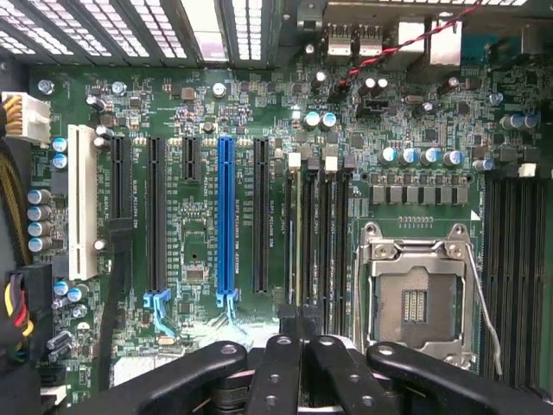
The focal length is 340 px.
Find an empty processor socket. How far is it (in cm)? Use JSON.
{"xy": [416, 298], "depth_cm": 20.9}
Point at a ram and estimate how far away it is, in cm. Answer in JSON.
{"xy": [298, 230], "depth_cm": 20.3}
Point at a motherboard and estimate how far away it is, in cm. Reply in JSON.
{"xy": [198, 251], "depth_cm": 20.4}
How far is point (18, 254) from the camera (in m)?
0.19
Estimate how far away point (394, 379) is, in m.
0.10
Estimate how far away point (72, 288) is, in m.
0.19
